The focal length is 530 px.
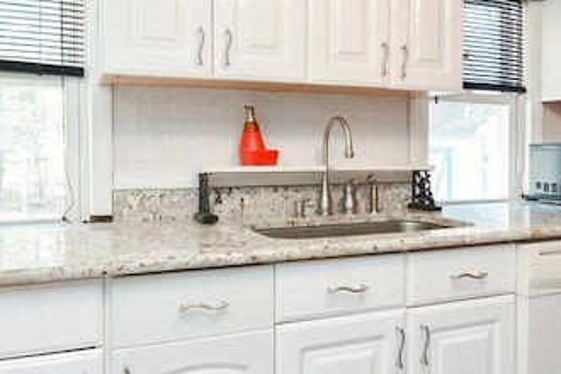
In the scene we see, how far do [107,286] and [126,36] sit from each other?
2.40ft

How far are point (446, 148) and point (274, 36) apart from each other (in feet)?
3.75

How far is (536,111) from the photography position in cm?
254

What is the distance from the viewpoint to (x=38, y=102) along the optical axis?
1.85 m

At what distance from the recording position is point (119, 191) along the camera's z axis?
187 centimetres

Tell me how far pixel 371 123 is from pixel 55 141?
1218 mm

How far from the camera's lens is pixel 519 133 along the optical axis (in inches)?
101

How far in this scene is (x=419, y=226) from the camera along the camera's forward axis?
201cm

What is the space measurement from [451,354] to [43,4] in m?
1.72

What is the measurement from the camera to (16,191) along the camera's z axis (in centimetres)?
184

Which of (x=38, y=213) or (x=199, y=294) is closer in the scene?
(x=199, y=294)

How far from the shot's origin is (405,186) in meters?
2.28

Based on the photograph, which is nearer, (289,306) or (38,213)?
(289,306)

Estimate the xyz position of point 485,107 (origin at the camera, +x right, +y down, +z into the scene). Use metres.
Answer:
(0.99, -0.39, 2.53)

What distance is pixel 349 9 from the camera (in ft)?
5.79

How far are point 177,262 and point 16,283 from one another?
0.34 m

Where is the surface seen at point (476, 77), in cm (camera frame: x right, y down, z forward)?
(92, -52, 244)

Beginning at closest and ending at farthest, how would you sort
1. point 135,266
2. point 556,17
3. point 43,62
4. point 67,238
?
1. point 135,266
2. point 67,238
3. point 43,62
4. point 556,17

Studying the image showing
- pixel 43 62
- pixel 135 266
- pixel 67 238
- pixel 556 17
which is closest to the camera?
pixel 135 266

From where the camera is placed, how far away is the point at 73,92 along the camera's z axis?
1.87 m

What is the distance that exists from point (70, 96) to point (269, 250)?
100 cm

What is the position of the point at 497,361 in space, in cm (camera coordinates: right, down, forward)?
(66, 53, 164)

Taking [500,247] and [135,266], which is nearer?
[135,266]
